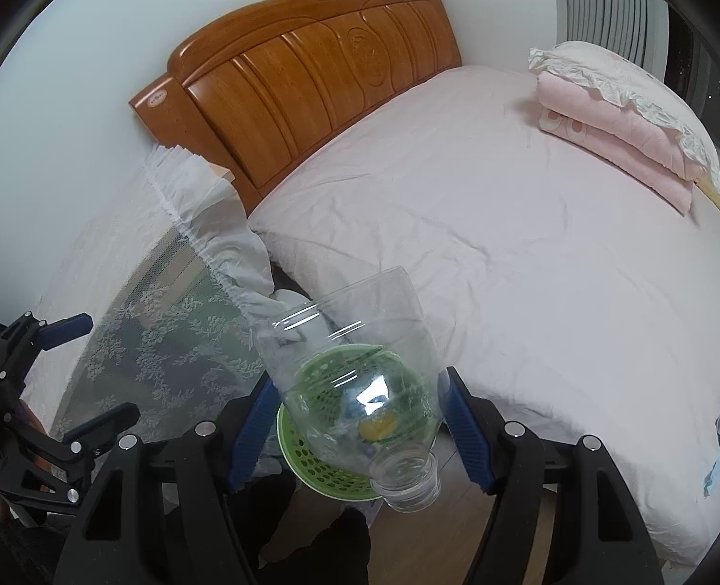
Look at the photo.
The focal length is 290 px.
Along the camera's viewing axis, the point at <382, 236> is 61.8 cm out.
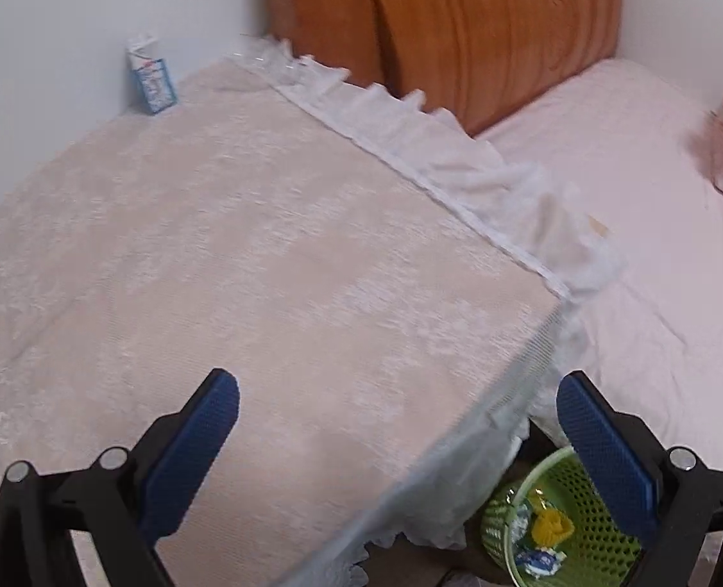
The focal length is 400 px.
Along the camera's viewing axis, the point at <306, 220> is 33.3 cm out.
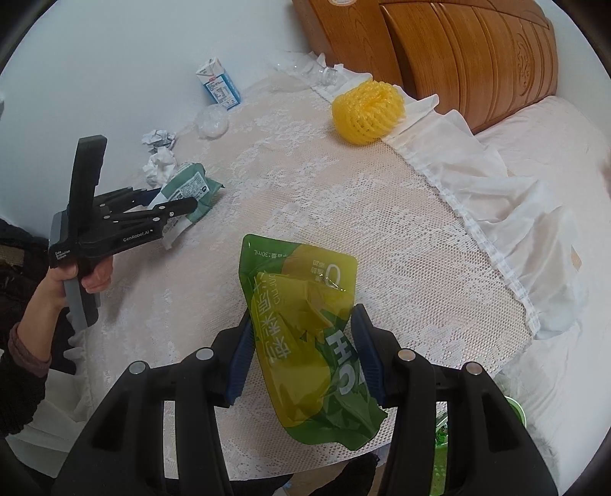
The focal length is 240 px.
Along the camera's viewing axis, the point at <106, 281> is 18.8 cm out.
